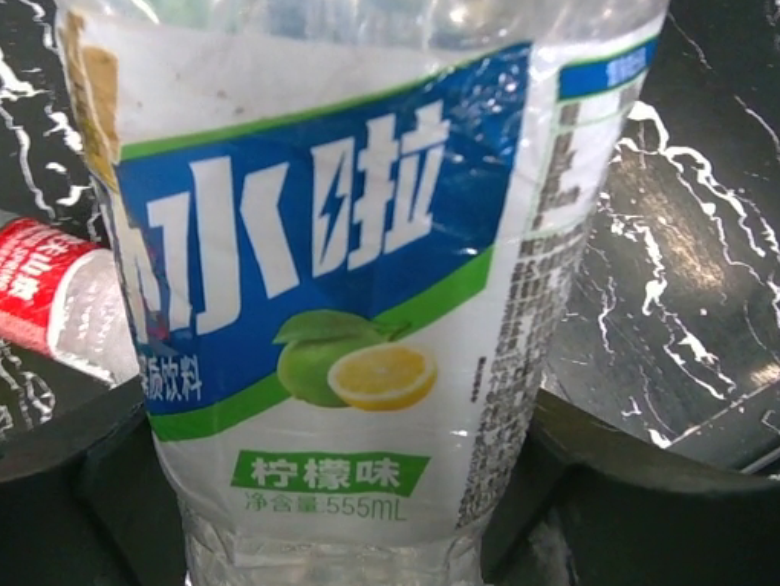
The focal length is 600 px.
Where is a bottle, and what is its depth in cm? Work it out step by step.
Position in the image: (31, 285)
Opposite edges: (8, 338), (53, 228)
Size in the image = sqrt((53 - 8)^2 + (338 - 228)^2) = 119 px
Physical size ≈ 6.1 cm
Depth = focal length * physical size / size in the image = 600 * 6.1 / 119 = 30.8 cm
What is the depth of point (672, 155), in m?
0.35
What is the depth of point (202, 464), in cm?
8.1
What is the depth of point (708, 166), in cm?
34.5
